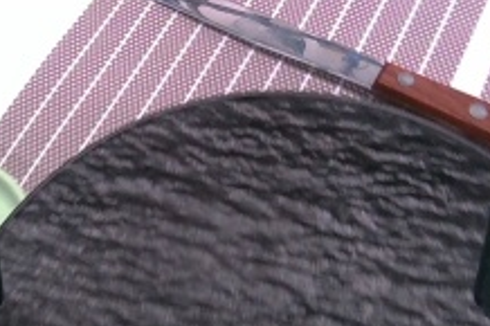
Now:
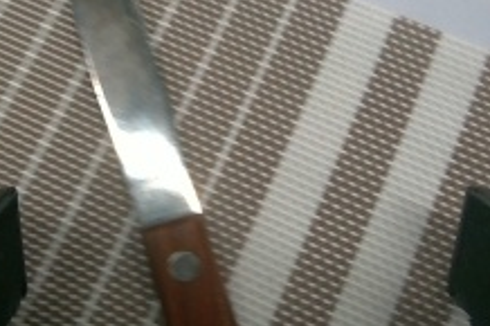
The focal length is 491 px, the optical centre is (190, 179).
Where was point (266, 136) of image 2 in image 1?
[457, 35]
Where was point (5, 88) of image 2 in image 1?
[306, 8]
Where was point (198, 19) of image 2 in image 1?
out of view
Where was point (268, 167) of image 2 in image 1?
[459, 50]
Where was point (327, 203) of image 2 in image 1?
out of view
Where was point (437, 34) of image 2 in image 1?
out of view
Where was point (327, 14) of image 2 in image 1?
out of view
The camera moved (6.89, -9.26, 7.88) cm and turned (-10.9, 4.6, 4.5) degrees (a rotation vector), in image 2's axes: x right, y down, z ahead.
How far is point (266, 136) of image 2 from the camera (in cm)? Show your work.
Same point in image 1: (457, 35)
Lens distortion: small
Corrected for the turn = (457, 35) rotated by (10.9, -4.6, -4.5) degrees = (411, -86)
Shift in y = -86 - 136 = -222 px
Pixels from centre = -86 - 179 = -265 px
Depth = (focal length × move down - pixels from centre × move ahead) / shift = (491 × (-9.26) - (-265) × 7.88) / (-222) = (-4546.66 - (-2088.2)) / (-222) = -2458.46 / (-222) = 11.1 cm
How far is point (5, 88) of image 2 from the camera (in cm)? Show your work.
Same point in image 1: (306, 8)
Lens distortion: small
Corrected for the turn = (306, 8) rotated by (10.9, -4.6, -4.5) degrees = (255, -110)
Shift in x = 255 - 5 = 250 px
Pixels from centre = 255 - 190 = 65 px
Depth = (focal length × move right - pixels from centre × move ahead) / shift = (491 × 6.89 - 65 × 7.88) / 250 = (3382.99 - 512.2) / 250 = 2870.79 / 250 = 11.5 cm
